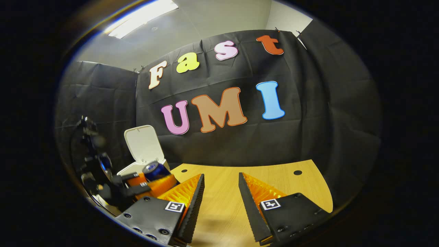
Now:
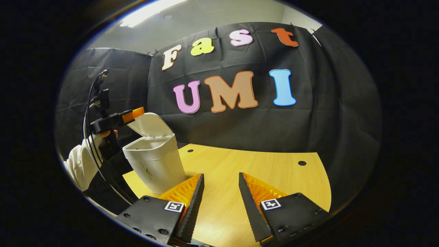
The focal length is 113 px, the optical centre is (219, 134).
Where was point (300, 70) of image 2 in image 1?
[287, 80]
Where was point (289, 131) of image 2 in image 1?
[281, 143]
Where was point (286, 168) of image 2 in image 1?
[282, 180]
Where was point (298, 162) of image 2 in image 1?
[294, 172]
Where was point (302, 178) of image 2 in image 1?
[299, 187]
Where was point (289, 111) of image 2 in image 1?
[279, 123]
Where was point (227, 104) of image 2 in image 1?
[217, 123]
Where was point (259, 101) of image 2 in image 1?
[248, 117]
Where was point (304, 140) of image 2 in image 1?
[296, 150]
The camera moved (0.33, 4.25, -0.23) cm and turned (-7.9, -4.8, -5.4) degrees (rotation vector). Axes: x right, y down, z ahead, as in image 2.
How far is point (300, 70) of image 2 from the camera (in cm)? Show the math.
Match in image 1: (287, 80)
Lens distortion: too large to triangulate
Depth by eye ≈ 49.0 cm
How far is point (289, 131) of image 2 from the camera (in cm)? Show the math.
Match in image 1: (281, 143)
Lens distortion: too large to triangulate
Depth by eye ≈ 65.1 cm
